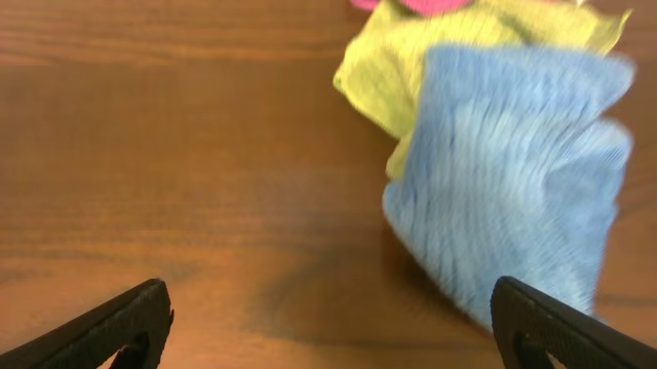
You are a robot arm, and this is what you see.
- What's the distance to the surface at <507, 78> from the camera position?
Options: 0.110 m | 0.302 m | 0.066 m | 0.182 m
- 0.182 m
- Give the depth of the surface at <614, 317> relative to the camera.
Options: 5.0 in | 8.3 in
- 8.3 in
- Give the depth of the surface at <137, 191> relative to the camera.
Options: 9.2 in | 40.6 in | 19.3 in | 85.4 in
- 9.2 in
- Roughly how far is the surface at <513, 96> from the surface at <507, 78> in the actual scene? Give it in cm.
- 1.1 cm
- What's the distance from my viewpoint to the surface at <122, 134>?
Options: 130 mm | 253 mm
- 253 mm
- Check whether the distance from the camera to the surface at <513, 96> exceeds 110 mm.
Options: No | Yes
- Yes
